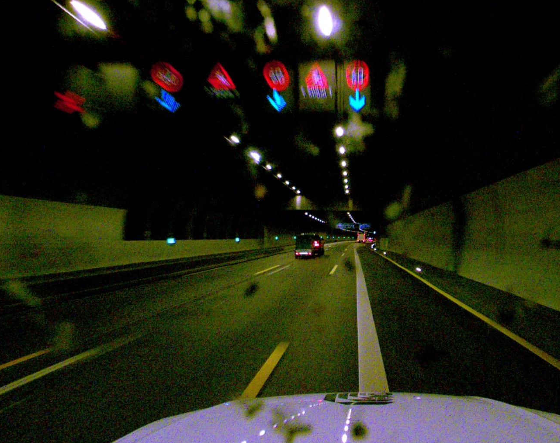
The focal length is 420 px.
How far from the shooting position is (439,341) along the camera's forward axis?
5911 mm

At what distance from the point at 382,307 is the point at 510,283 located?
3814 mm

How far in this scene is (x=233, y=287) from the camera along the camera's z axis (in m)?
14.0

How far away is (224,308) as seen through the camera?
9.56m

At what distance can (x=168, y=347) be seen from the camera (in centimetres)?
633

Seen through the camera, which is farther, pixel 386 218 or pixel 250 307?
pixel 386 218

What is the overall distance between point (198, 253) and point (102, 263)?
1278 cm

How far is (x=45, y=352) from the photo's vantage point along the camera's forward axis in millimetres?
6400

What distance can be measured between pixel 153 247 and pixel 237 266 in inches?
258

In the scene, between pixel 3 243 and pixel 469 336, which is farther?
pixel 3 243

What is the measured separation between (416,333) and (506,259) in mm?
5900

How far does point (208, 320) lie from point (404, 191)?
20122mm

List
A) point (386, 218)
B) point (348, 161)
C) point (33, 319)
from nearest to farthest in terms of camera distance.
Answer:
1. point (33, 319)
2. point (348, 161)
3. point (386, 218)

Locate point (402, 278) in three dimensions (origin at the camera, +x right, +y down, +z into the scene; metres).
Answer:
(4.76, 2.18, 15.46)

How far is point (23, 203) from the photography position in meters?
17.9

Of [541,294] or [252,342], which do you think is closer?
[252,342]

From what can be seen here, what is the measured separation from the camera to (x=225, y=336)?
6850 mm

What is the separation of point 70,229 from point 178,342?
16036 millimetres

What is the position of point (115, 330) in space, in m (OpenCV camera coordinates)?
(-2.69, 1.83, 7.69)

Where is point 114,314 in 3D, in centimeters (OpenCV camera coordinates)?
(-332, 190, 941)

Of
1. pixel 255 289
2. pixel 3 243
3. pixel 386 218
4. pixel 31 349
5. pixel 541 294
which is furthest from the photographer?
pixel 386 218

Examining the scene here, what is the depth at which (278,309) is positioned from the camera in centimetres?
924

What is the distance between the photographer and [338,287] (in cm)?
1302
